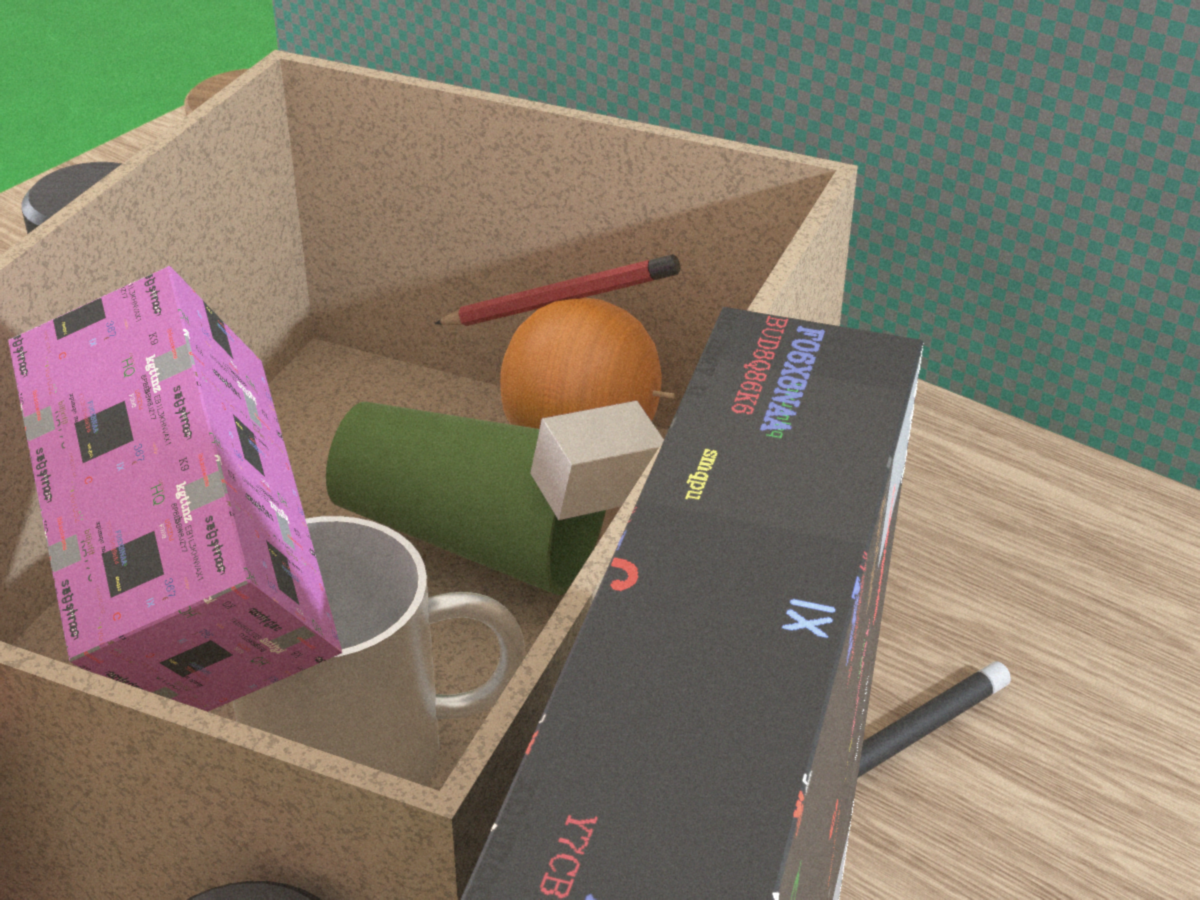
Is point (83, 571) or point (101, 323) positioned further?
point (101, 323)

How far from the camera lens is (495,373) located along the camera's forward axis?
0.896 m

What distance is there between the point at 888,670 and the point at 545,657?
27.6 cm

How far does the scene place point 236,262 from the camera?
840 millimetres

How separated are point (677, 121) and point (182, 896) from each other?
62.9 centimetres

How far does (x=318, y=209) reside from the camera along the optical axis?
0.878 metres

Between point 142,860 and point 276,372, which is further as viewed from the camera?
point 276,372

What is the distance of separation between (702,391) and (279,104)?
499 millimetres

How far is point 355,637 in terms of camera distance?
2.314 feet

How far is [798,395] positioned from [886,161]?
0.583m

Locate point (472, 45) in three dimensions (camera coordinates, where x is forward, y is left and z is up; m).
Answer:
(1.109, 0.084, 0.267)

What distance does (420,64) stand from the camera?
3.767 ft

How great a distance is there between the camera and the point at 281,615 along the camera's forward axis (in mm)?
559

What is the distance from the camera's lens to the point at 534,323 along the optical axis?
2.543 ft

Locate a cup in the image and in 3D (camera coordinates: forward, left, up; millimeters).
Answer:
(458, 490), at (728, 61, -18)

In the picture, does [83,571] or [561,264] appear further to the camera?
[561,264]

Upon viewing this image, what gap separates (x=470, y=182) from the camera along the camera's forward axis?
82.9 centimetres

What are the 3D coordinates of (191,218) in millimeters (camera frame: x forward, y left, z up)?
(793, 193, 109)

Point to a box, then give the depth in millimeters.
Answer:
(169, 498), 554 millimeters
